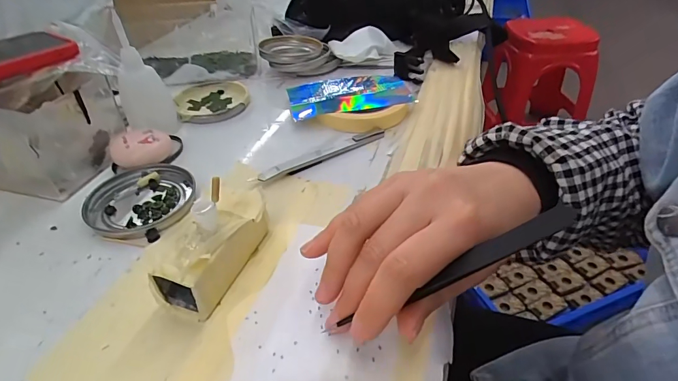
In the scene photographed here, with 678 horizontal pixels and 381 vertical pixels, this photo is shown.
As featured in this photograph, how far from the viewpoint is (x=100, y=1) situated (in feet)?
1.610

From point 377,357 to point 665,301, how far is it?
154 mm

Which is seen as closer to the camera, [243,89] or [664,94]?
[664,94]

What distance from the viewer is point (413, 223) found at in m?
0.195

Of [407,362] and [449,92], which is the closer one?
[407,362]

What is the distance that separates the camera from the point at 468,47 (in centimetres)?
55.4

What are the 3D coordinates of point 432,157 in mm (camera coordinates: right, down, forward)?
(80, -28, 338)

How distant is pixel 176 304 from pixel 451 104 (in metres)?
0.311

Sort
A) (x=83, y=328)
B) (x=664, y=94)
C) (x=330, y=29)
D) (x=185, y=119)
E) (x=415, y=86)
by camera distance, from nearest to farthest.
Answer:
(x=83, y=328) → (x=664, y=94) → (x=185, y=119) → (x=415, y=86) → (x=330, y=29)

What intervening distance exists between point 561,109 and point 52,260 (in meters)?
2.128

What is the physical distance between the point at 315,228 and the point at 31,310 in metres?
0.178

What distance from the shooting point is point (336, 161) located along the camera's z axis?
34.5cm

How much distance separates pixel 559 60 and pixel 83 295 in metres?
1.661

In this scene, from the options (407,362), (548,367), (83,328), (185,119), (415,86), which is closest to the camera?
(407,362)

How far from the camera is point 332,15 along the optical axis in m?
0.663

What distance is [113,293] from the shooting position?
24.3cm

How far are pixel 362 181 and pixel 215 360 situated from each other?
6.78 inches

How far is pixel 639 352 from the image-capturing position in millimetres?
213

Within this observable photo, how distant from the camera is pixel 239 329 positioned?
0.221 metres

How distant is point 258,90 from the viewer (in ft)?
1.557

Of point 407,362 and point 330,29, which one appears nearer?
point 407,362

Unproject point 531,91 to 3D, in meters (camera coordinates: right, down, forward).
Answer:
(0.810, -0.417, 1.664)

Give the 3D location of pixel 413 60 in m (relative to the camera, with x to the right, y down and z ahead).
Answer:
(0.087, -0.152, 0.465)
